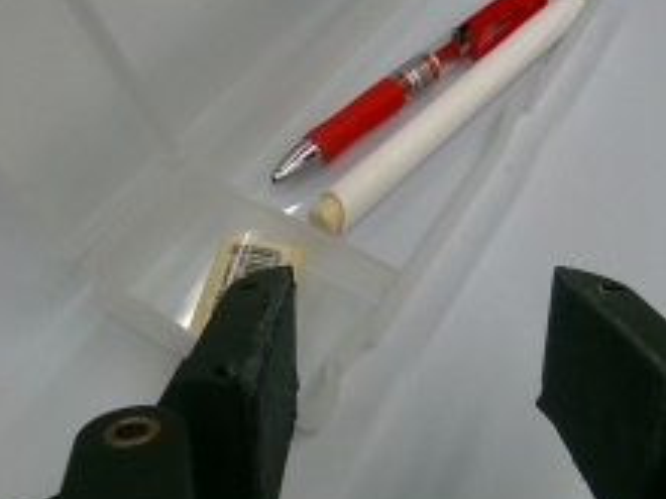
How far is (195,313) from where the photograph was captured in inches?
6.67

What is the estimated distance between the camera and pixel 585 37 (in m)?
0.251

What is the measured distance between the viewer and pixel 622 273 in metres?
0.187

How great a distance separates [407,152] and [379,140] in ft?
0.068

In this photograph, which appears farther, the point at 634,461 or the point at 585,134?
the point at 585,134

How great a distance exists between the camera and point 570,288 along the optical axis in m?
0.091

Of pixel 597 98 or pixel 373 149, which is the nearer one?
pixel 373 149

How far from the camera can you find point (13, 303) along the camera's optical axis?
0.183 metres

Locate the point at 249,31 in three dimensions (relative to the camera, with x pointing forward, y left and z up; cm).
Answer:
(20.8, 2.5, 6.7)

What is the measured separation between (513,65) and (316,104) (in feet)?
0.225

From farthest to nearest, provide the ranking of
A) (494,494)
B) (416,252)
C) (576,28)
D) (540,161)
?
(576,28)
(540,161)
(416,252)
(494,494)

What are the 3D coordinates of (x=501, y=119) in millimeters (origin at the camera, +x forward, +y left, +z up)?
(222, -57, 44)

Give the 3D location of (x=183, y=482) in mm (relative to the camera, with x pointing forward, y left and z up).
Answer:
(61, 14, -22)

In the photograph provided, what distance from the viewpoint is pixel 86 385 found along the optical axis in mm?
169

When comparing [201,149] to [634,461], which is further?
[201,149]

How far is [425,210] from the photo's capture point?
20.2cm

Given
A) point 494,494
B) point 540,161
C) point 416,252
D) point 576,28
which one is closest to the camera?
point 494,494

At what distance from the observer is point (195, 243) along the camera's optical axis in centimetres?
19.4

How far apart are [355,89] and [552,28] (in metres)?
0.074

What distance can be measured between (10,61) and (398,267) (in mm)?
108

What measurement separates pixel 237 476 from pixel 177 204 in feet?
0.416

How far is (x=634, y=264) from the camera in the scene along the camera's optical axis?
18.9 cm

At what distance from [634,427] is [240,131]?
0.530 feet
